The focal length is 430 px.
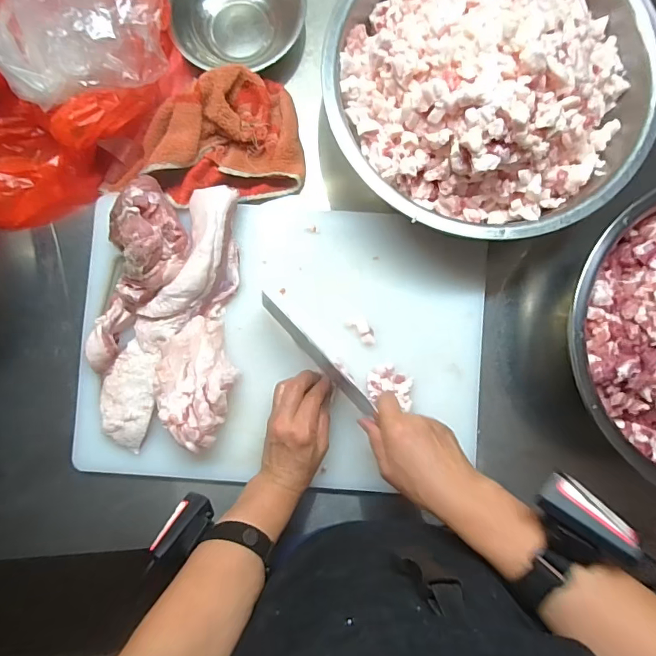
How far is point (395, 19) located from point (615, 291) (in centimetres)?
37.8

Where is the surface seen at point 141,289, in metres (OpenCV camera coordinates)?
(-0.207, -0.043, 0.467)

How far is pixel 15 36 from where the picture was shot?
0.397 meters

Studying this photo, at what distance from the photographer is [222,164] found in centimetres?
49.9

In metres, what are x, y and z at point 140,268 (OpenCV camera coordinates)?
(-0.205, -0.065, 0.457)

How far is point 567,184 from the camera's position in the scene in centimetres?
47.1

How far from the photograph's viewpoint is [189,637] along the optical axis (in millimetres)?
325

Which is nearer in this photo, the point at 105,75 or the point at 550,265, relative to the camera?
the point at 105,75

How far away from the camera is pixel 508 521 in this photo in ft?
1.190

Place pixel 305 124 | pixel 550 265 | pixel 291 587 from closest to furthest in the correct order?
pixel 291 587 → pixel 305 124 → pixel 550 265

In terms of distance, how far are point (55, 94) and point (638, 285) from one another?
0.629m

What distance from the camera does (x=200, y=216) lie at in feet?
1.597

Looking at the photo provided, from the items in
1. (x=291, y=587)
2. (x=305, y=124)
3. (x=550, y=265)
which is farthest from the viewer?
(x=550, y=265)

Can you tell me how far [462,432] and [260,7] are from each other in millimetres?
571

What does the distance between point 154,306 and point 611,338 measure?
1.617 ft

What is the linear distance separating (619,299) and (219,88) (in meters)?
0.489

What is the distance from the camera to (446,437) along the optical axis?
41.8 centimetres

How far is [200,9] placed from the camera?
508 mm

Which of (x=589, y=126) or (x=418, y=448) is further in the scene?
(x=589, y=126)

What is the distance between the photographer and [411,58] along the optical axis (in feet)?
1.402

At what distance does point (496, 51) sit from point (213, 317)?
0.387 m

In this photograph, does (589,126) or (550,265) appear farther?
(550,265)

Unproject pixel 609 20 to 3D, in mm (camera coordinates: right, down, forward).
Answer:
(300, -329, 473)
